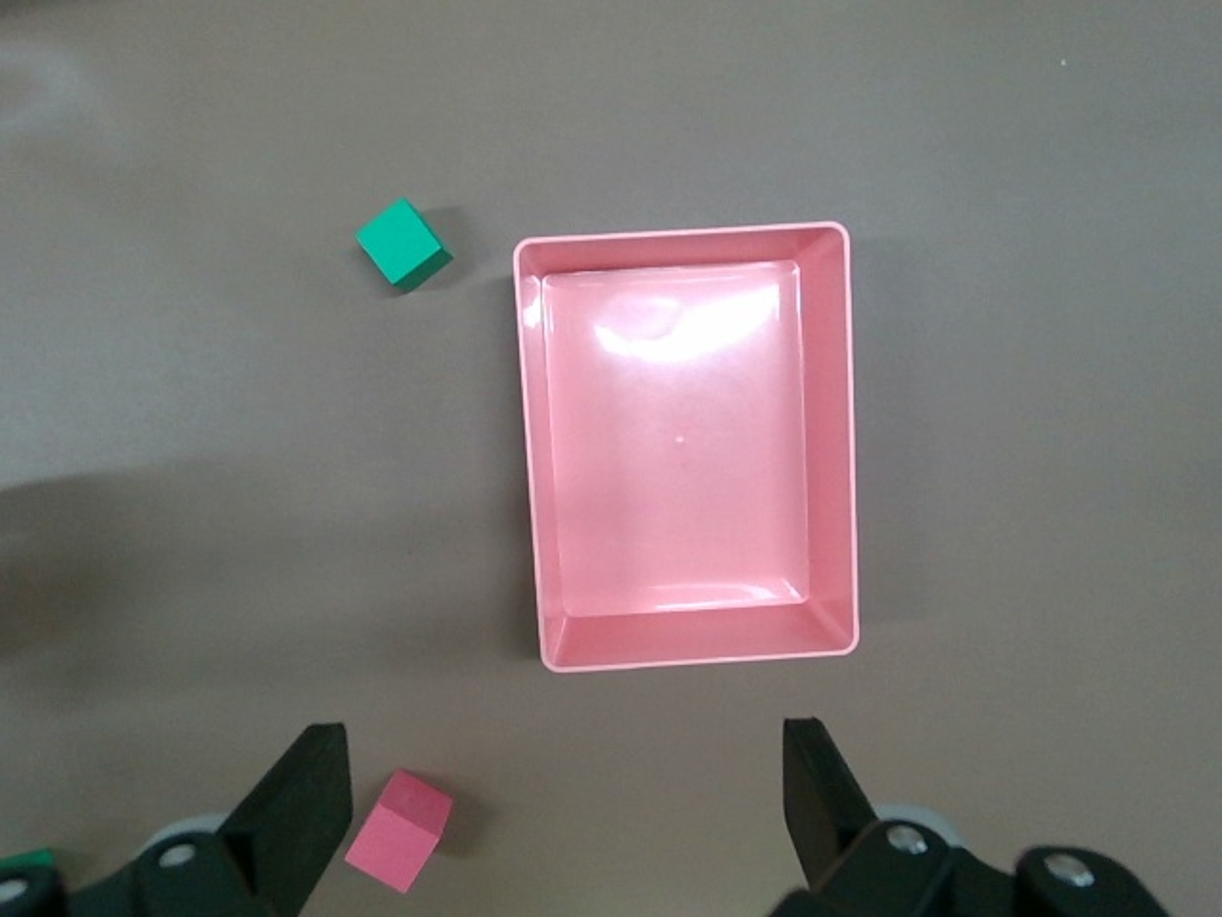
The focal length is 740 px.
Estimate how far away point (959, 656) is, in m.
0.663
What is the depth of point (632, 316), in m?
0.626
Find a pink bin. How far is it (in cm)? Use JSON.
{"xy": [688, 449], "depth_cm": 64.0}
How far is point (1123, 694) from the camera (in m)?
0.668
